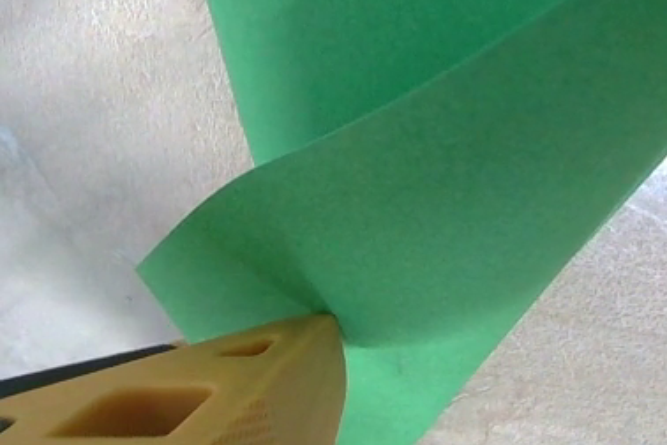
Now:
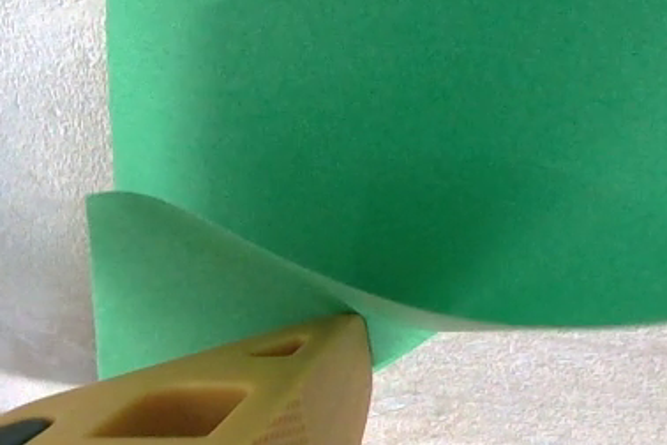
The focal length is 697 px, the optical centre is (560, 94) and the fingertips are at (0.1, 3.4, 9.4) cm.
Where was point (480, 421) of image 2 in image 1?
[555, 404]
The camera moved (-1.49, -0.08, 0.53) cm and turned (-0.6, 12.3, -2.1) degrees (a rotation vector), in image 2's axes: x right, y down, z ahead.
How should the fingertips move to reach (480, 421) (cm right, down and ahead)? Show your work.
In image 1: (555, 404)
Lens distortion: small
With the camera's turn undone = (555, 404) rotated by (0.6, -12.3, 2.1) degrees = (392, 400)
Parallax in x = 392 - 480 = -88 px
Pixels from centre = 392 - 560 = -168 px
Depth = (focal length * move right - pixels from centre * move ahead) / parallax = (697 * (-1.49) - (-168) * 0.53) / (-88) = (-1038.53 - (-89.04)) / (-88) = -949.49 / (-88) = 10.8 cm
Right of the camera = (x - centre x) * depth / focal length = (480 - 560) * 10.8 / 697 = -1.2 cm
Down from the camera = (y - centre y) * depth / focal length = (421 - 94) * 10.8 / 697 = 5.1 cm
From the fingertips = (right, down, depth) - fingertips = (-1.2, 5.1, 10.8) - (0.1, 3.4, 9.4) = (-1.3, 1.7, 1.4) cm
Is that point where the fingertips would close? no
